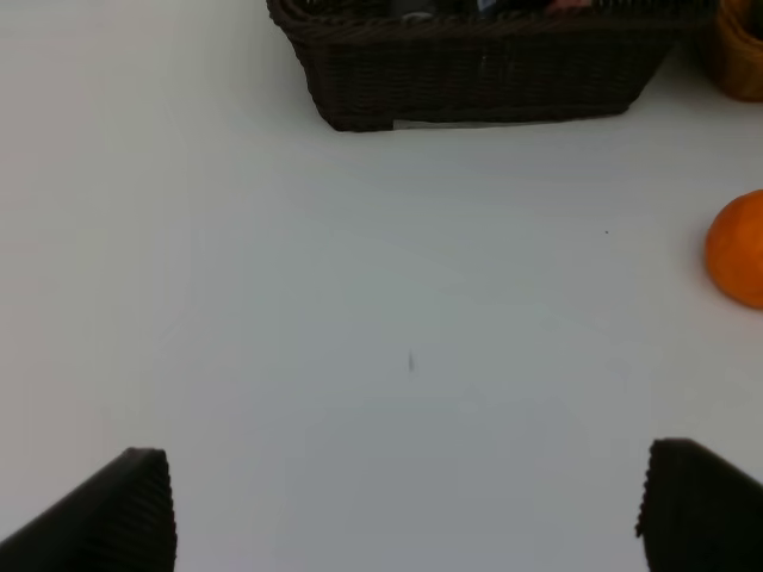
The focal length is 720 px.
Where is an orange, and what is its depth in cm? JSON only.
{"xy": [734, 235], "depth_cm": 44.7}
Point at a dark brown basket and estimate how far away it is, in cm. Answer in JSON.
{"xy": [379, 70], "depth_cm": 48.8}
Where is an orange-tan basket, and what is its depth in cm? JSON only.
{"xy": [730, 50], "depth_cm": 52.7}
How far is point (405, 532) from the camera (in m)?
0.37
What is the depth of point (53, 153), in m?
0.51
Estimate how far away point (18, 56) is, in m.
0.57
